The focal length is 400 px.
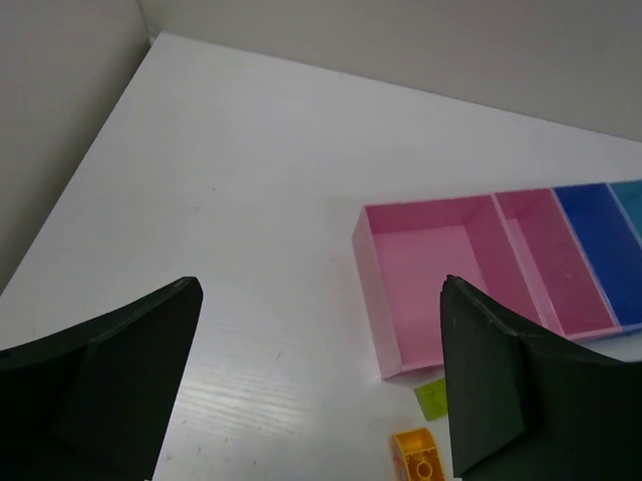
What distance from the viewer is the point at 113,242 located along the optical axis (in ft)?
1.415

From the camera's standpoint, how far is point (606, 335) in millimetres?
382

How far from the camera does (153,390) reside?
0.381ft

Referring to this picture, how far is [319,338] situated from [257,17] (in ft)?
1.501

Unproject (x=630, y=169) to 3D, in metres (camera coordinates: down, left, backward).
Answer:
(-0.108, -0.450, -0.567)

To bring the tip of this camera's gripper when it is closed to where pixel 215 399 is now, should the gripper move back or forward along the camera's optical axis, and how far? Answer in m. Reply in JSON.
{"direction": "forward", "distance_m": 0.223}

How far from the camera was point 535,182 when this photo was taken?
53.6 cm

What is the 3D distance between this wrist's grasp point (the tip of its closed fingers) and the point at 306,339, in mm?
270

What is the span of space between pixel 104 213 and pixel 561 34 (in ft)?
1.961

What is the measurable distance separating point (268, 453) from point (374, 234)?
255mm

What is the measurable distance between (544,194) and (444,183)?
0.119 meters

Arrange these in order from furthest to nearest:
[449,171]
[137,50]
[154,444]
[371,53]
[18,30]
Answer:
1. [137,50]
2. [371,53]
3. [449,171]
4. [18,30]
5. [154,444]

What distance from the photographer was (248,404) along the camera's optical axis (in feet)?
1.225

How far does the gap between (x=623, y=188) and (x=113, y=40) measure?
0.696 meters

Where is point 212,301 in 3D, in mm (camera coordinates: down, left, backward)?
(60, 114, -414)

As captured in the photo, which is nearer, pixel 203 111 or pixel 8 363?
pixel 8 363

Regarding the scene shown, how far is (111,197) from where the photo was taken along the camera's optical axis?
1.498 ft

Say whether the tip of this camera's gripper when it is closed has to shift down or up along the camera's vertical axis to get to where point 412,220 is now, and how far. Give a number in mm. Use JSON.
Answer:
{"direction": "up", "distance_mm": 43}

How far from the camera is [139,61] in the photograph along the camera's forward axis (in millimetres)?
622

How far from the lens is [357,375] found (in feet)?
1.300

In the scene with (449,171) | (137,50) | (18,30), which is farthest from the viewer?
(137,50)

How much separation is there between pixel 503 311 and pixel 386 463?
0.319 metres

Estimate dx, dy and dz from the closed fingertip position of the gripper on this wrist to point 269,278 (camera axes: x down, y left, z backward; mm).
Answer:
(20, 50, -283)

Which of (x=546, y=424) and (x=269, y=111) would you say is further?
(x=269, y=111)

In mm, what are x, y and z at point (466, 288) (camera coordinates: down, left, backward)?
(14, -46, -124)

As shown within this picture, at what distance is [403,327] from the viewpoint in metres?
0.421

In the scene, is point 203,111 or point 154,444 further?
point 203,111
